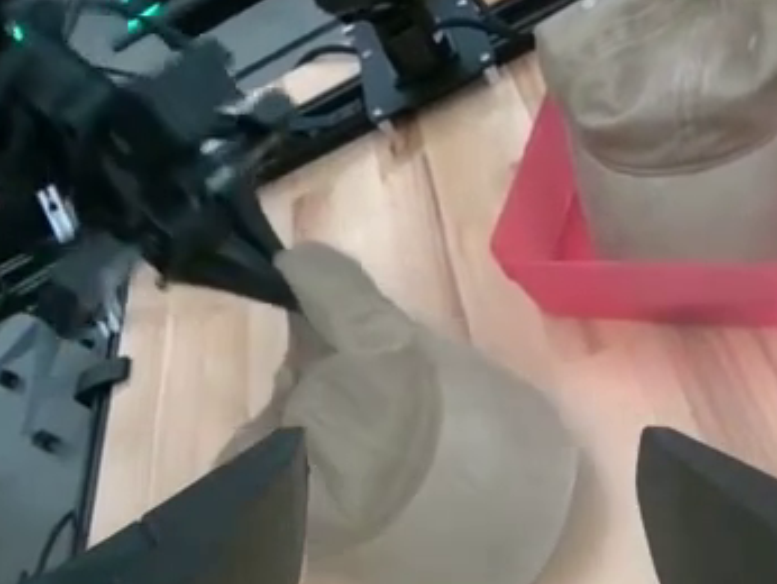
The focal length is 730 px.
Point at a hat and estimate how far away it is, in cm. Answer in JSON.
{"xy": [443, 452], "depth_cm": 36.6}
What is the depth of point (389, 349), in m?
0.372
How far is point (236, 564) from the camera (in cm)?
7.3
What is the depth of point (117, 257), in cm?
33.3
